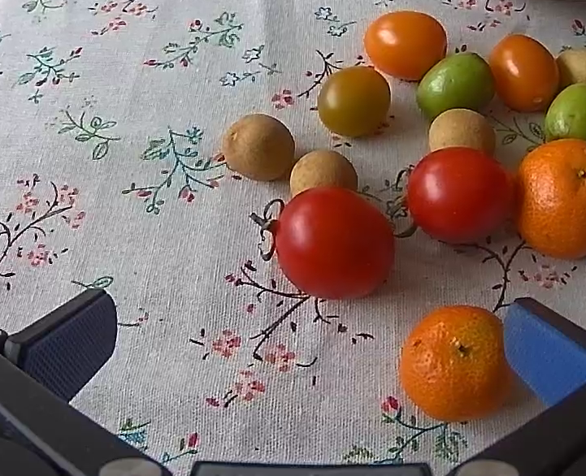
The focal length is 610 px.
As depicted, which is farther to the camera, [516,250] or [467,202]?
[516,250]

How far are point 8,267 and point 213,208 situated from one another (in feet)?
0.293

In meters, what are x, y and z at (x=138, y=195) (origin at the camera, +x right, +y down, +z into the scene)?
(-0.064, -0.017, 0.244)

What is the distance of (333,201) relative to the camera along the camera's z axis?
0.194 meters

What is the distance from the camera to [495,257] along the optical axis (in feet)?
0.706

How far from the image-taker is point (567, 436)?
0.224ft

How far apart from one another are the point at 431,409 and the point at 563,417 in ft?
0.349

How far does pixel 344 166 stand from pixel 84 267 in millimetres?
108

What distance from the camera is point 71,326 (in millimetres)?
120

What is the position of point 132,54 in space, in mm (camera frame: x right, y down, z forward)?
(-82, -91, 289)

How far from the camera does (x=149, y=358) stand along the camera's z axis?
0.679 ft

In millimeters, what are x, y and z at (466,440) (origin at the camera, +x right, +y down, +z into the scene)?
(55, 66, 182)

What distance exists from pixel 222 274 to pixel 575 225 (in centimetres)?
12.6

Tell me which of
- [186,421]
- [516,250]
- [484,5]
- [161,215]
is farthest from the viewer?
[484,5]

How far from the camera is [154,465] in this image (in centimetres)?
6.7

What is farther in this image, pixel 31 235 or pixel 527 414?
pixel 31 235

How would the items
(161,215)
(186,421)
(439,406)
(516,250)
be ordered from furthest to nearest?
(161,215)
(516,250)
(186,421)
(439,406)

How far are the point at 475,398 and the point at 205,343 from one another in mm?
93

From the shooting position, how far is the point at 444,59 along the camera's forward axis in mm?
236

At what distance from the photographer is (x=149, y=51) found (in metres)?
0.289

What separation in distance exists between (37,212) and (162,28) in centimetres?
11.9

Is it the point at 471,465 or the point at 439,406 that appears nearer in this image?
the point at 471,465

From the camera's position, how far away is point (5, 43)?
307mm
